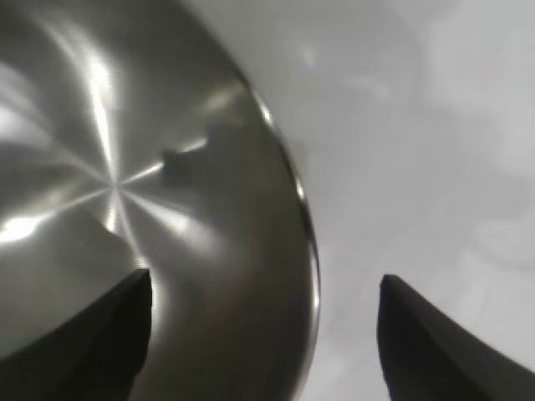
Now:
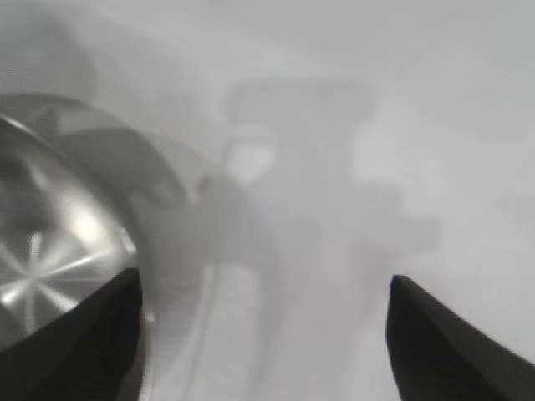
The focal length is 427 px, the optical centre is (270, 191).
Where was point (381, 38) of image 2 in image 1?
out of view
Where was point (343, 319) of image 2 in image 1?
[352, 158]
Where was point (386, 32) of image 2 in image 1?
out of view
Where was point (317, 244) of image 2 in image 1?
[296, 70]
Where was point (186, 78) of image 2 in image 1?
out of view
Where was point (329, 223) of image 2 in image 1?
[305, 36]
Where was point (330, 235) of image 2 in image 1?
[310, 52]
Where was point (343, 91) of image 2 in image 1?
out of view
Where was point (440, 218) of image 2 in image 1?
out of view
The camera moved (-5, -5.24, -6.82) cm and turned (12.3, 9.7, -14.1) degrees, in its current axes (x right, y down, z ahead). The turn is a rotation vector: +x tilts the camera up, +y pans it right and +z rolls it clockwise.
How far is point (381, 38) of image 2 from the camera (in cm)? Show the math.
Match in image 1: out of view, so can't triangulate
Depth ≈ 29.5 cm
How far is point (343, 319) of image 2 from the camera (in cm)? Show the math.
Match in image 1: (352, 158)
Lens distortion: small
Without the rotation = (352, 158) rotated by (-12.3, -9.7, 14.1) degrees = (274, 261)
Parallax in x = 274 − 343 = -69 px
Pixels from centre = 274 − 270 = 4 px
Depth = (focal length × move right − pixels from centre × move ahead) / parallax = (427 × (-5) − 4 × (-6.82)) / (-69) = (-2135 − (-27.28)) / (-69) = -2107.72 / (-69) = 30.5 cm
